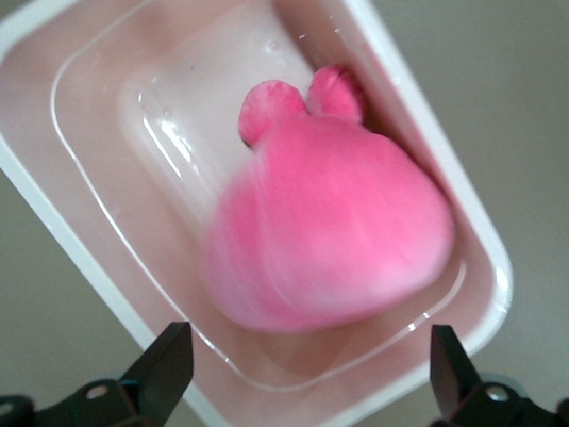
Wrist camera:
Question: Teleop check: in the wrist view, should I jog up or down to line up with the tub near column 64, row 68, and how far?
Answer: Up by 13.0 cm.

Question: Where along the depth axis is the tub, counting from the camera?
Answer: Roughly 30.3 cm.

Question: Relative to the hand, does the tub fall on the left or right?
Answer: Left.

